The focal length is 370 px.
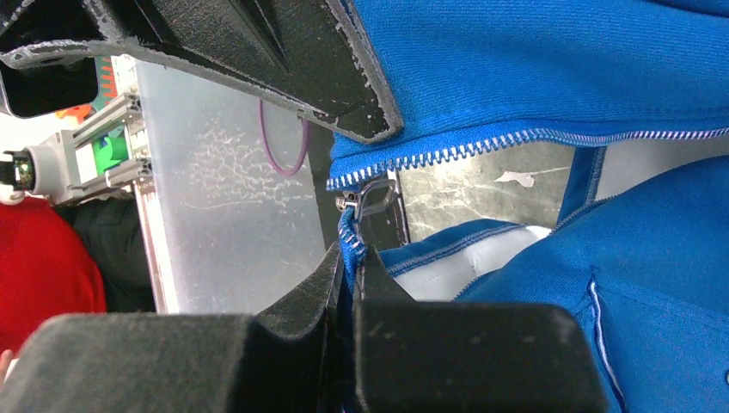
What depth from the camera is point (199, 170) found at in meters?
0.606

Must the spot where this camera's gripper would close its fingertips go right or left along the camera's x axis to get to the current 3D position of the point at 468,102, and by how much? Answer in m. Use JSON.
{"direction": "right", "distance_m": 0.035}

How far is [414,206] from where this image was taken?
40.5cm

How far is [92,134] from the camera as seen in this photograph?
0.776 m

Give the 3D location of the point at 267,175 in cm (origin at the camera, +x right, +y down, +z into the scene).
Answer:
(-14.4, -4.0, 52.0)

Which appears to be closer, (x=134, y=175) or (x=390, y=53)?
(x=390, y=53)

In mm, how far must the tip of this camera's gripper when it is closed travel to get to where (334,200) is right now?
313

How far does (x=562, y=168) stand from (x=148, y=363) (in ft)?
1.146

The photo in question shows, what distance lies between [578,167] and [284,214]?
35.7cm

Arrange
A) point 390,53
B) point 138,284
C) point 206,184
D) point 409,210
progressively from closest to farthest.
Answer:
1. point 390,53
2. point 409,210
3. point 206,184
4. point 138,284

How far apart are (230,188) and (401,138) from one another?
50.9 cm

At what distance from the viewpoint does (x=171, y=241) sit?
26.65 inches

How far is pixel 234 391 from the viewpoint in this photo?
3.1cm

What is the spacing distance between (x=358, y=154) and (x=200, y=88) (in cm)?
56.5

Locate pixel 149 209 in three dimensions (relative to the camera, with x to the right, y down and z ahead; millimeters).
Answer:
(-429, 9, 715)

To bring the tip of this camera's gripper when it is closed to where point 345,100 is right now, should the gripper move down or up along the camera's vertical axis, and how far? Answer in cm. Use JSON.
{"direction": "up", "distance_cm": 4.8}

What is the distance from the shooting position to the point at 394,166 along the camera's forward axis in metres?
0.113

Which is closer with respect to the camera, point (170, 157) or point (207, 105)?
point (207, 105)

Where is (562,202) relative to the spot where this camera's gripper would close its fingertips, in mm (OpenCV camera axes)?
(173, -21, 176)

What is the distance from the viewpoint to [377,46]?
0.344 ft

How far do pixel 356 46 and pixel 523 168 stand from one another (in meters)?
0.282

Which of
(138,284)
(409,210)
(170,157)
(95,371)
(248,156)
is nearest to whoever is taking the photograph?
(95,371)

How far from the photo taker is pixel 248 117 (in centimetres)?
52.9

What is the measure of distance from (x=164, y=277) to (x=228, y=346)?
782 millimetres

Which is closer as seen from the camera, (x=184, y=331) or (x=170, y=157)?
(x=184, y=331)

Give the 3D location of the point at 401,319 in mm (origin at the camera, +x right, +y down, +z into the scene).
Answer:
(3, 10, 33)

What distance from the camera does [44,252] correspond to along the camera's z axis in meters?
0.790
